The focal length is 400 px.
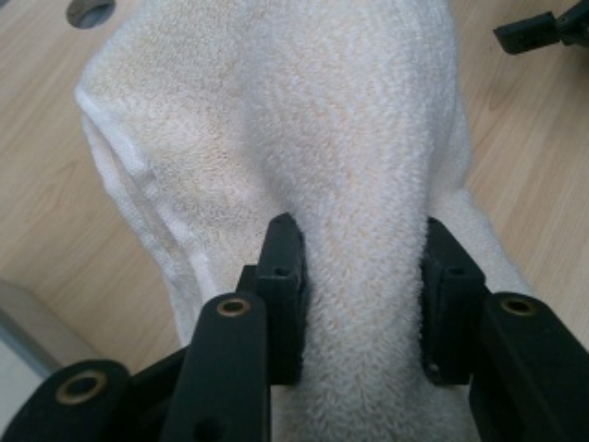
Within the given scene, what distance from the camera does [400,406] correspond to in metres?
0.074

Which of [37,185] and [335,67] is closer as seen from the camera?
[335,67]

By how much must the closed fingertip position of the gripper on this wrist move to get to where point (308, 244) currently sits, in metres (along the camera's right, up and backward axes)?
(-0.011, 0.002, 0.022)

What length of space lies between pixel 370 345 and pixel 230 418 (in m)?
0.036

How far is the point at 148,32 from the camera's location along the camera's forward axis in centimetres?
12.9

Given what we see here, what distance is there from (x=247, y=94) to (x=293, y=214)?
40mm

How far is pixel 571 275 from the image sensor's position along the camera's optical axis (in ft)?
0.856

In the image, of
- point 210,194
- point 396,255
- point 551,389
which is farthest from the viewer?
point 210,194

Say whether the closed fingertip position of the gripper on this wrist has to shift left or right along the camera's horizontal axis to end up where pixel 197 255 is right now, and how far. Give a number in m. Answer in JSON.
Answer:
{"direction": "left", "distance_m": 0.044}

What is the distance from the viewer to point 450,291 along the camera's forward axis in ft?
0.243

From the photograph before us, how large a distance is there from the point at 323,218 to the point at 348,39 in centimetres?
4.4

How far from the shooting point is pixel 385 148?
0.088 metres

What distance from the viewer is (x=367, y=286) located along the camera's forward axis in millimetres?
81

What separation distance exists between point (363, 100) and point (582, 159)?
0.913 ft

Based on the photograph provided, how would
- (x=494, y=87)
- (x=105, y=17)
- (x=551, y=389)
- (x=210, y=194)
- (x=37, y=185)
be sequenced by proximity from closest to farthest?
(x=551, y=389)
(x=210, y=194)
(x=494, y=87)
(x=37, y=185)
(x=105, y=17)

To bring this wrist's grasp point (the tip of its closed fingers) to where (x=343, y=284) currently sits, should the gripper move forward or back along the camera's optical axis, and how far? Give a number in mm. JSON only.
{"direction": "back", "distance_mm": 31}

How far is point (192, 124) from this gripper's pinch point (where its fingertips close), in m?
0.061

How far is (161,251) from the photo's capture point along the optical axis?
139mm

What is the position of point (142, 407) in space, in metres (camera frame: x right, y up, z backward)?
(-0.024, -0.030, -0.065)

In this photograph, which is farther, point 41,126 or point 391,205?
point 41,126

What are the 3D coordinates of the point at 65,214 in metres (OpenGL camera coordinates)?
(-0.182, 0.005, -0.324)

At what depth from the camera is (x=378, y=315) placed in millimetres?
79

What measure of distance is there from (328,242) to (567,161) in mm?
284

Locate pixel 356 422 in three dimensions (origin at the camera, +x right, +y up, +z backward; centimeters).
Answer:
(1.1, -3.7, -7.3)

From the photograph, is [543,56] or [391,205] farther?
[543,56]

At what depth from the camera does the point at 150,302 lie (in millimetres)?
292
